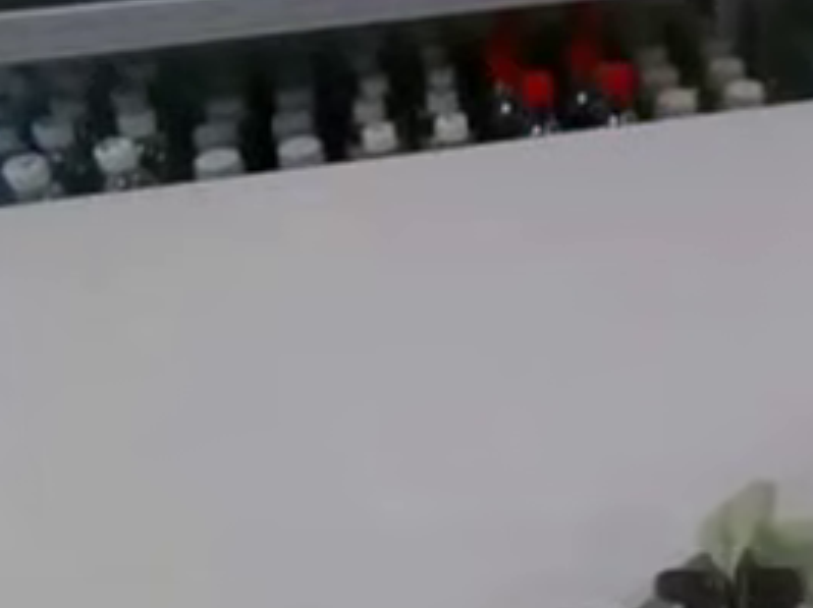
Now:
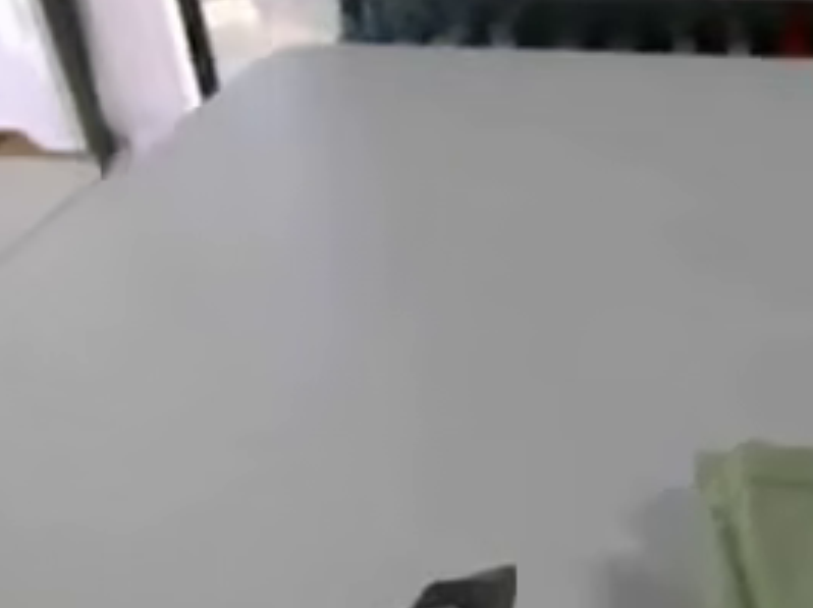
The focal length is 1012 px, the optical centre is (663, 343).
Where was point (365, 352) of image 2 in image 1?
out of view
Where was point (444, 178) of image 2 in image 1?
[18, 533]
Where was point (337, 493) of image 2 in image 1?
out of view
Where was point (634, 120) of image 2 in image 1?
[353, 308]
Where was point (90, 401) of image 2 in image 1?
out of view
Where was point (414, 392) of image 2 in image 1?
out of view
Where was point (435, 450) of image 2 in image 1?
out of view
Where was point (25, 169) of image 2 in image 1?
out of view
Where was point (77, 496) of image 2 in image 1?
out of view
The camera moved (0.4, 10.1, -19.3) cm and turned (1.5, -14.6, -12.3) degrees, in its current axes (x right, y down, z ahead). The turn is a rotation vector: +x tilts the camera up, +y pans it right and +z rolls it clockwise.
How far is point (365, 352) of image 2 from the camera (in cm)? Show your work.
In image 1: out of view, so can't triangulate
Depth ≈ 35.5 cm
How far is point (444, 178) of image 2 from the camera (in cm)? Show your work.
In image 1: (18, 533)
Lens distortion: small
Corrected for the turn = (18, 533) rotated by (-1.5, 14.6, 12.3) degrees = (309, 436)
Shift in y = 436 − 178 = 258 px
Pixels from centre = 436 − 343 = 93 px
Depth = (focal length × move down − pixels from centre × move ahead) / shift = (1012 × 10.1 − 93 × (-19.3)) / 258 = (10221.2 − (-1794.9)) / 258 = 12016.1 / 258 = 46.6 cm
